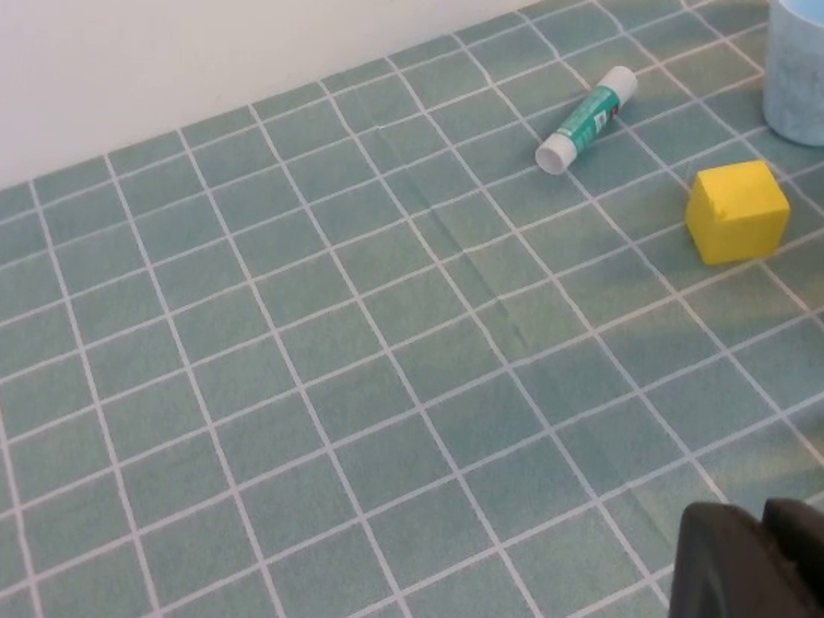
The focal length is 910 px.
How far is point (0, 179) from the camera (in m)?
0.569
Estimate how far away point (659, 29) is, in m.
0.593
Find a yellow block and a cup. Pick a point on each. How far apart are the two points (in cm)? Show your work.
Yellow block: pixel (739, 211), depth ~ 44.4 cm
Cup: pixel (820, 8), depth ~ 50.2 cm
Offset in the image plane ~ 13.6 cm
Depth offset = 50.2 - 44.4 = 5.8 cm
Total distance = sqrt(offset in the image plane**2 + depth offset**2) = sqrt(13.6**2 + 5.8**2) = 14.8 cm
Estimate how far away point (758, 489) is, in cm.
39.5
